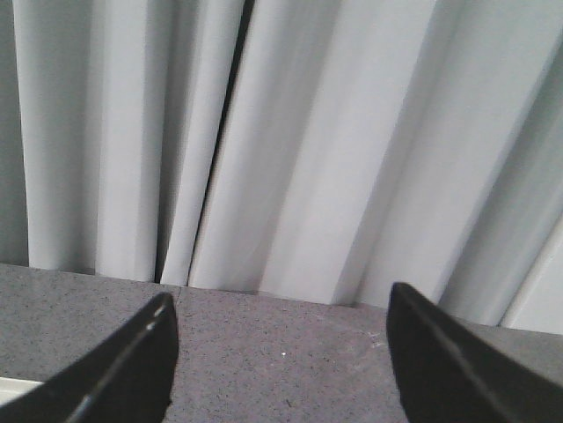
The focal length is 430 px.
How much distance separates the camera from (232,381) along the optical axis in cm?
55.3

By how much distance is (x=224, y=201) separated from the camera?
61.5 cm

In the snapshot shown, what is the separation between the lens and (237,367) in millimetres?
572

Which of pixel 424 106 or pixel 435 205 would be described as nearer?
pixel 424 106

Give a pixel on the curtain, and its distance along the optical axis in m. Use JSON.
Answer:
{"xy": [290, 141], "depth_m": 0.615}

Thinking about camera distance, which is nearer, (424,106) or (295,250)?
(424,106)

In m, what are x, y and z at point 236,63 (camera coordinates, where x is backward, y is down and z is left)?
(-0.548, -0.173, 0.054)

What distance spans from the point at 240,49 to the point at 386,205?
0.316 metres

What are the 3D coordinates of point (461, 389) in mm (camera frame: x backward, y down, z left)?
(-72, 31, -30)

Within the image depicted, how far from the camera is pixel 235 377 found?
55.7cm

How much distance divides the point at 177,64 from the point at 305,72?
16.5 cm

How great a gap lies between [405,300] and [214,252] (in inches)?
22.60

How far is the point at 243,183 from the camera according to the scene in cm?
61.0

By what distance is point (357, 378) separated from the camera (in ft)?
1.951

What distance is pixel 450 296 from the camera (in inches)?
29.76

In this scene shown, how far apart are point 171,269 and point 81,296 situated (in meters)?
0.131

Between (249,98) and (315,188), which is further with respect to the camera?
(315,188)

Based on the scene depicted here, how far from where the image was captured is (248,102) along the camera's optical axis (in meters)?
0.550
